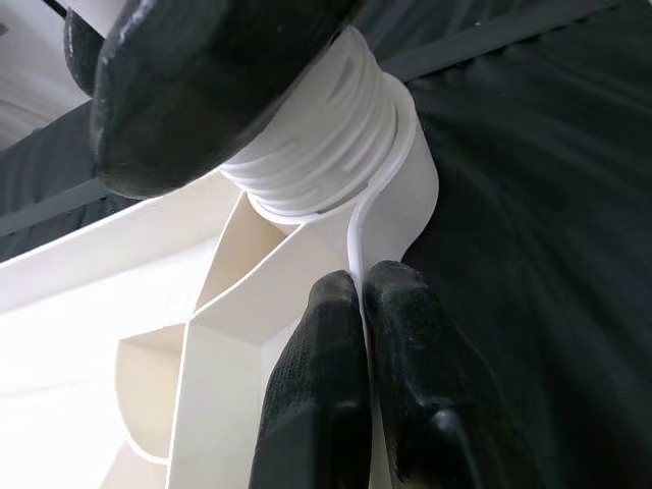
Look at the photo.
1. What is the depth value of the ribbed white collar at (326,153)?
about 10 cm
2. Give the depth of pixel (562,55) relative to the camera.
about 16 cm
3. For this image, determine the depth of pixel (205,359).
about 14 cm
